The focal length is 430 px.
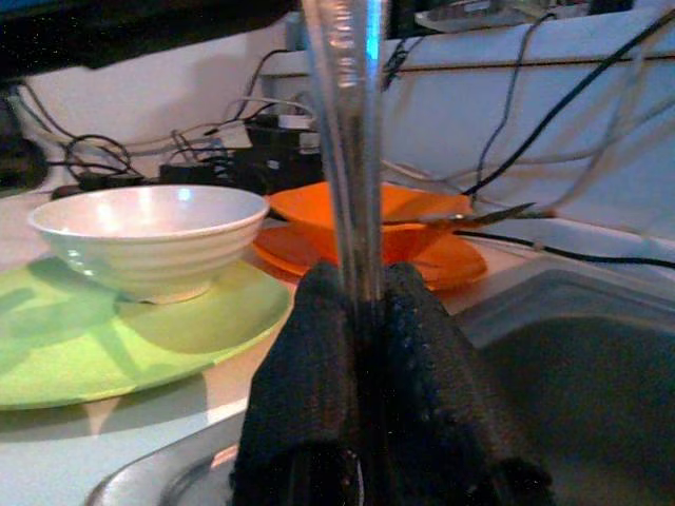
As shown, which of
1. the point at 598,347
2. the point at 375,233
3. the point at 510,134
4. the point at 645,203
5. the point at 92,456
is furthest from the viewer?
the point at 510,134

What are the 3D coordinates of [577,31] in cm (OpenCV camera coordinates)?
(22.7, -20.6, 39.3)

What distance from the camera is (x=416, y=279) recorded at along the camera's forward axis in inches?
3.32

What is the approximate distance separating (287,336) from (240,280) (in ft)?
0.879

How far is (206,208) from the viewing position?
0.351 meters

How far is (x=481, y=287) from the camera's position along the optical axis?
0.370 m

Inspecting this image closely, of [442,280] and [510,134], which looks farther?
[510,134]

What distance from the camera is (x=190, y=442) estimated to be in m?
0.183

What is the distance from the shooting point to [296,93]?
0.773 metres

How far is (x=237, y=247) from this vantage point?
283mm

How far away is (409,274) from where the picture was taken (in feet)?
0.282

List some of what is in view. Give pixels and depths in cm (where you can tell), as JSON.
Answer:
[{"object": "spoon", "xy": [463, 217], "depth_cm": 32.1}, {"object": "orange plate", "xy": [443, 264], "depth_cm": 38.5}, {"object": "orange bowl", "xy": [406, 215]}, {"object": "long shiny metal utensil handle", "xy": [347, 148], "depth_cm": 7.0}]

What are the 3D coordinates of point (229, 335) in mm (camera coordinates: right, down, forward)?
(-66, 53, 255)

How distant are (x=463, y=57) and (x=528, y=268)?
10.07 inches

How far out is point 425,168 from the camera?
56.6 centimetres

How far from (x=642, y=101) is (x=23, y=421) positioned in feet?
1.619

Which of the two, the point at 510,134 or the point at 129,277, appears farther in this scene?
the point at 510,134

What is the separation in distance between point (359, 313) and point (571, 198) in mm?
438
